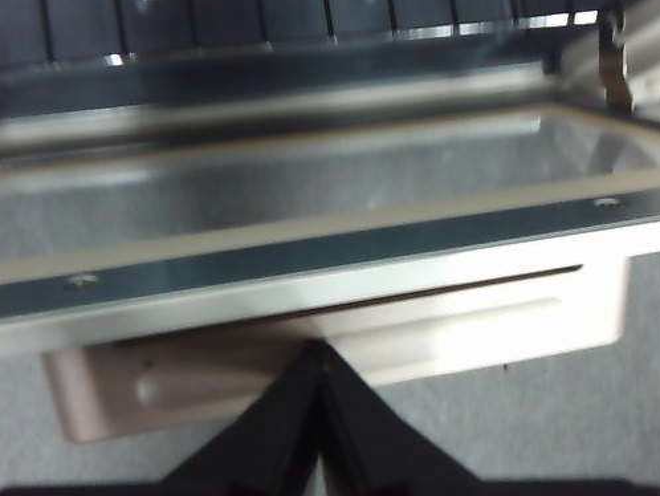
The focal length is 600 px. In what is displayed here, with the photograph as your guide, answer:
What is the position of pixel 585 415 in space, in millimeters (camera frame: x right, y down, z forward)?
(137, 90, 330)

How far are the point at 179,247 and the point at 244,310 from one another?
2.8 cm

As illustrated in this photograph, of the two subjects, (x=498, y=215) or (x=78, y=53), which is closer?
(x=498, y=215)

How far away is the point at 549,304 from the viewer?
0.474 ft

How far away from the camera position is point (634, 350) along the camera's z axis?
1.101 feet

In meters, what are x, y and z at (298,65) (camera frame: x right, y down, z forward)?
(-0.011, -0.067, 0.221)

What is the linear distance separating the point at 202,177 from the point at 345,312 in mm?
97

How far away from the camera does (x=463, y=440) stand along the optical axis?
320 millimetres

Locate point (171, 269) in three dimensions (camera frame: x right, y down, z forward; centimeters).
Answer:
(-3.1, 0.4, 11.7)

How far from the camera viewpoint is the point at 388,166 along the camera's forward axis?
0.208m

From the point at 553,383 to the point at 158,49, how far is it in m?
0.260

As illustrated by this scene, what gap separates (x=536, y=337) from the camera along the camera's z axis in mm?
148

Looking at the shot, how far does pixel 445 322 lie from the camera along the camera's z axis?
0.140 m

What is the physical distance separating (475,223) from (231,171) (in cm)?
11.0

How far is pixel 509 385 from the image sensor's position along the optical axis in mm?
325

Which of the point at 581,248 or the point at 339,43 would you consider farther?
the point at 339,43

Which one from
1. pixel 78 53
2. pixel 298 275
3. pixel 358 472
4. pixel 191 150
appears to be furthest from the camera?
pixel 191 150

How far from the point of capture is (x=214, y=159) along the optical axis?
22.0 cm

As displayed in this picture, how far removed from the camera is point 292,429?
0.094m

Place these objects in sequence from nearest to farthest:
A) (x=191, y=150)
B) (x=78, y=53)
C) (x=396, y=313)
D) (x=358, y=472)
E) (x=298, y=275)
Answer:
(x=358, y=472) → (x=298, y=275) → (x=396, y=313) → (x=78, y=53) → (x=191, y=150)

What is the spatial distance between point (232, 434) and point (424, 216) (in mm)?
63

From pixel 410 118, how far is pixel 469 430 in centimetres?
17.0

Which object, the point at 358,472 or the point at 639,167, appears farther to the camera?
the point at 639,167
